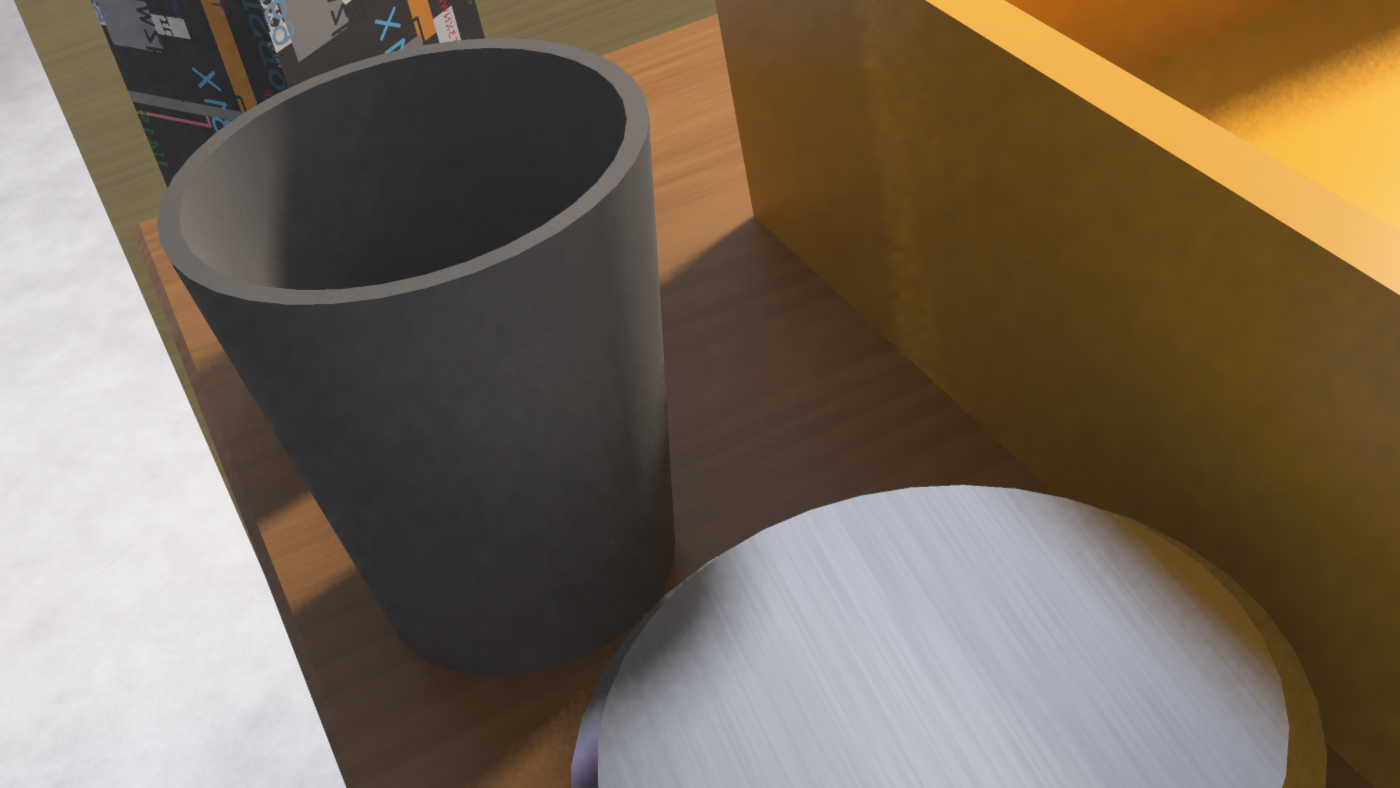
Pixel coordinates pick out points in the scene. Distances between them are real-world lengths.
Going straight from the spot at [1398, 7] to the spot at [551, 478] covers twenty-three centimetres.
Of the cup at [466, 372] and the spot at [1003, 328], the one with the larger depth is the spot at [1003, 328].
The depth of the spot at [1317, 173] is thirty-three centimetres.
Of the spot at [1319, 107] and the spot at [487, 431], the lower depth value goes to the spot at [487, 431].
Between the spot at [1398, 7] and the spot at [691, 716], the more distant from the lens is the spot at [1398, 7].
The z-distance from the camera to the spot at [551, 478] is twenty-four centimetres.
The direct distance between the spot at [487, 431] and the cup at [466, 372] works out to one centimetre.
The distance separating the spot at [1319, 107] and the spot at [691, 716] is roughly twenty-one centimetres.
